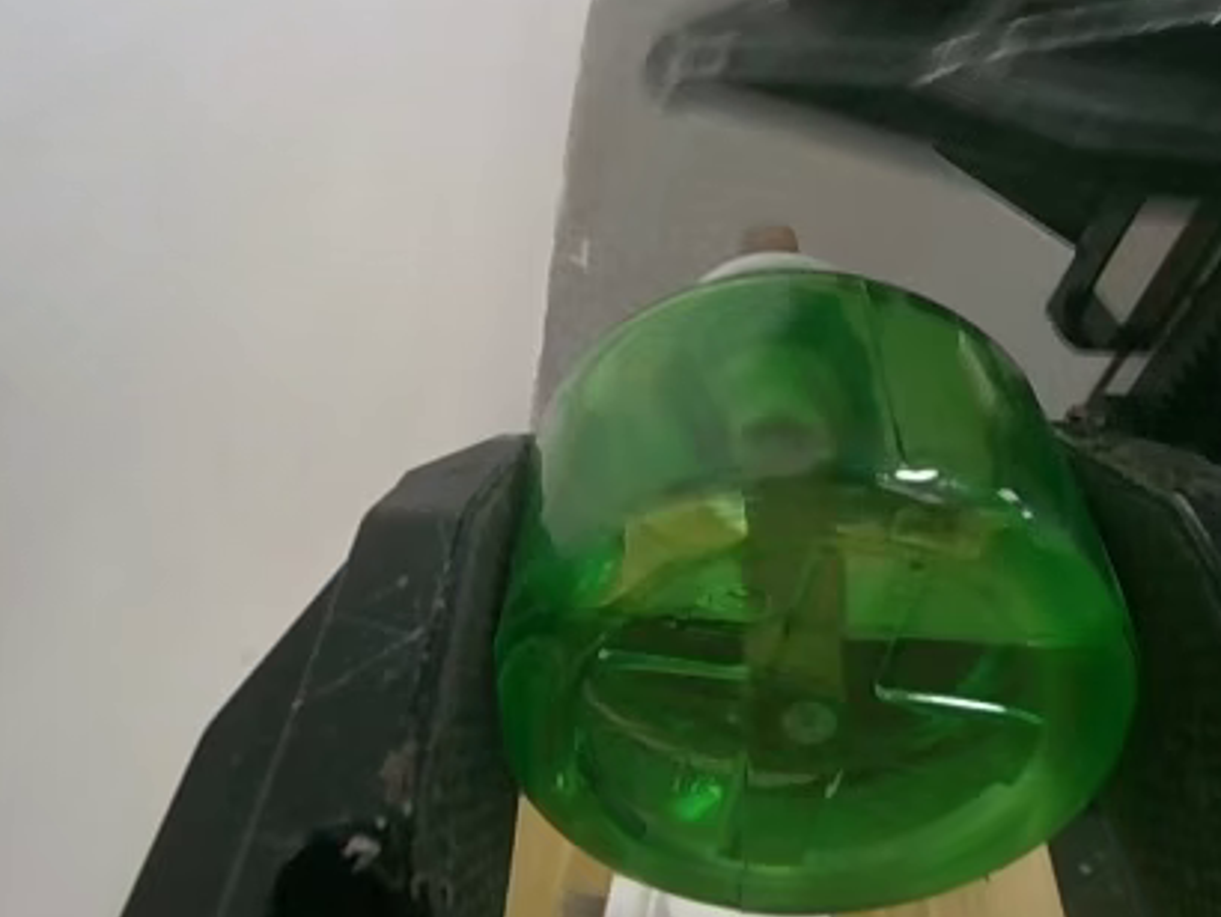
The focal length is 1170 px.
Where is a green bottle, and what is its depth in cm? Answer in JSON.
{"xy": [817, 674], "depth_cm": 7.7}
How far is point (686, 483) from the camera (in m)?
0.07
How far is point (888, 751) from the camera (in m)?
0.08
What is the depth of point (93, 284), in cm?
26.7
